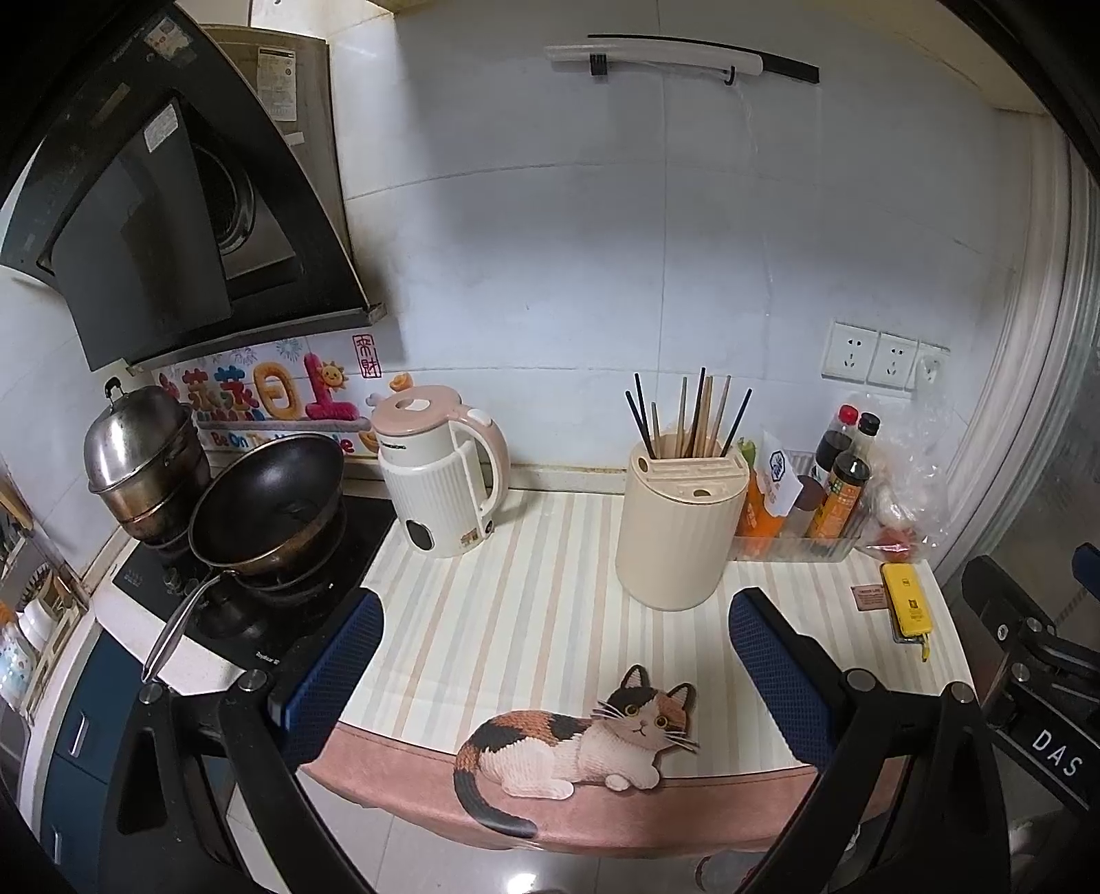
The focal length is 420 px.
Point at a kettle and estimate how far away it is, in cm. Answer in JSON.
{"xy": [443, 482], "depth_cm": 52.9}
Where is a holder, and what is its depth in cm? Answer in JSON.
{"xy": [677, 530], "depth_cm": 41.9}
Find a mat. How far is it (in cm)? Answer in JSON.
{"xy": [523, 592], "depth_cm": 54.8}
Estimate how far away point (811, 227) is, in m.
0.388
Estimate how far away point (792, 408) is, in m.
0.553
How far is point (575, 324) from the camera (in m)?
0.537
